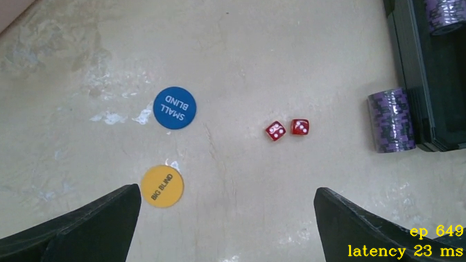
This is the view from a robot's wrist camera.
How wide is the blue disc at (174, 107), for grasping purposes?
Close to 1.9 in.
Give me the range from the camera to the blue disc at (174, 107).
The camera is 13.5 in from the blue disc at (174, 107).
